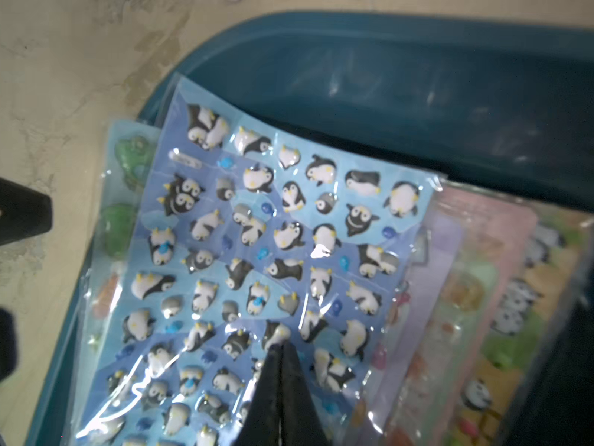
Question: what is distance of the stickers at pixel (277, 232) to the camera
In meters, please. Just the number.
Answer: 0.101

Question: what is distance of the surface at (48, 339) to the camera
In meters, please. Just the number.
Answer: 0.187

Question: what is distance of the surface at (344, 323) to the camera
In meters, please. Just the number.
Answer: 0.095

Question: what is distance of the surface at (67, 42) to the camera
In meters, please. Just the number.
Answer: 0.211

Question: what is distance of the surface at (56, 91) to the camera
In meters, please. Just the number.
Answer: 0.211

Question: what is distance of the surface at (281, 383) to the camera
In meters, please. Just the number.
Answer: 0.076

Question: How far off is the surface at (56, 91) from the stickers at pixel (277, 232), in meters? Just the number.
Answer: 0.261

